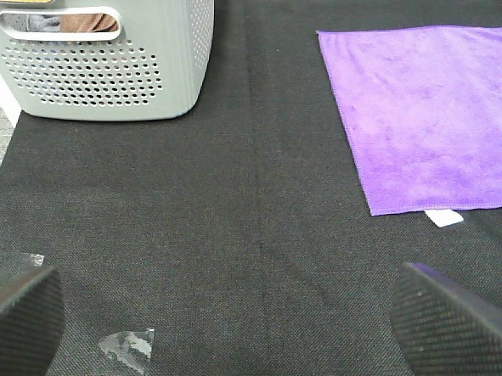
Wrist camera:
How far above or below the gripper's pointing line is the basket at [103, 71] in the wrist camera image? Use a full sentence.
In the end effector frame, the vertical misalignment between the approach axis and the basket at [103, 71] is 29 mm up.
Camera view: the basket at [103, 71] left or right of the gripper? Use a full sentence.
With respect to the fingers, the basket at [103, 71] is located on the left.
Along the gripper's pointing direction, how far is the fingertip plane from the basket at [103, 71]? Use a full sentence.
The approach depth from the fingertips to the basket at [103, 71] is about 334 mm.
